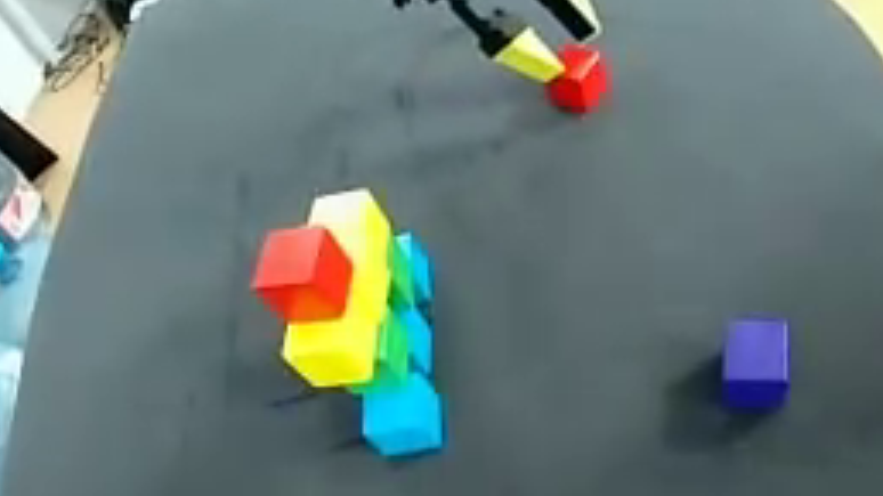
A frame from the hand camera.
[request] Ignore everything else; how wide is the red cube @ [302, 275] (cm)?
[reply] Approx. 4.1 cm
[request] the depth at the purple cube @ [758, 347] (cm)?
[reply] Approx. 30.8 cm
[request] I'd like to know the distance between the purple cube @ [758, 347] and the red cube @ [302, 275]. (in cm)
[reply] Approx. 20.2 cm
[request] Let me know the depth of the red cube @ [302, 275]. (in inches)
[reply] Approx. 11.5 in
